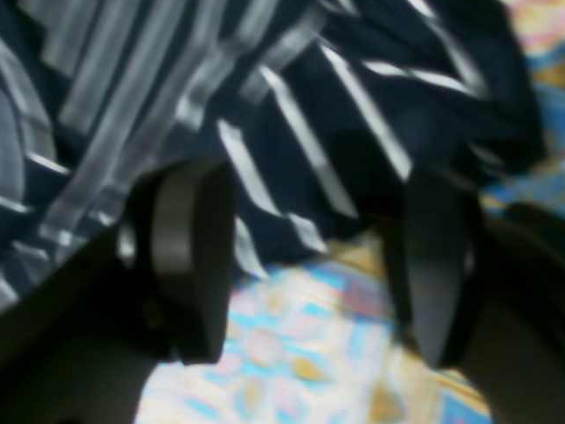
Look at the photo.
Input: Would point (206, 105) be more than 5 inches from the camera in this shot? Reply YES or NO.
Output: YES
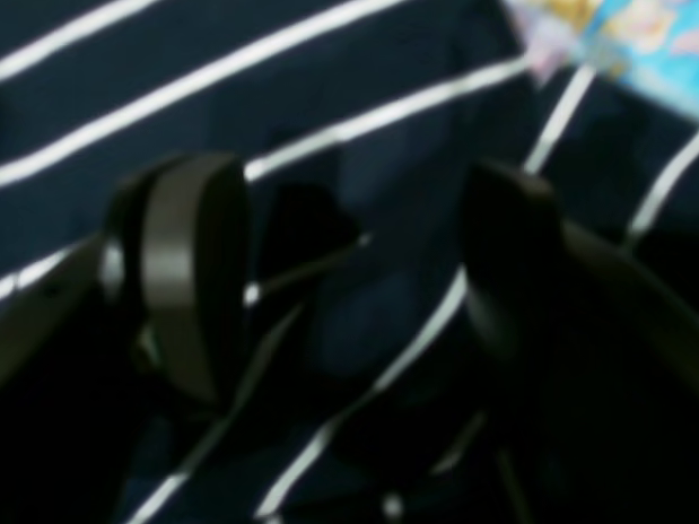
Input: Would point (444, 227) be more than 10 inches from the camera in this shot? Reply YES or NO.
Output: NO
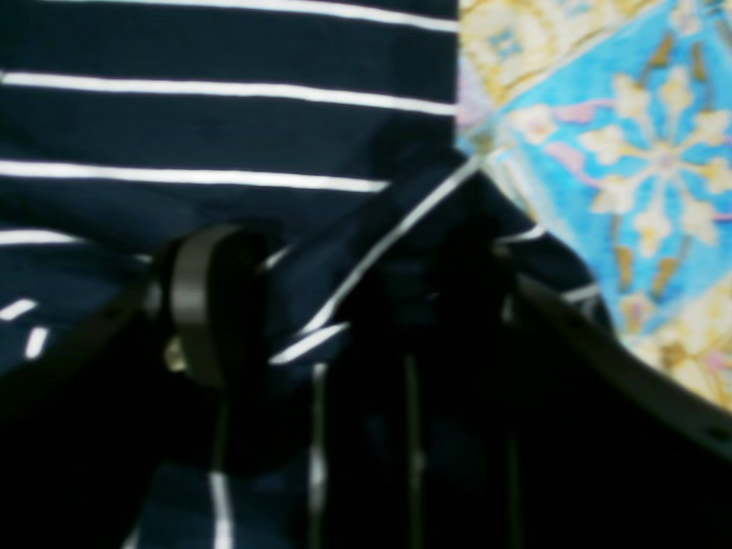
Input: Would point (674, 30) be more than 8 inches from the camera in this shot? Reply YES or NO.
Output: NO
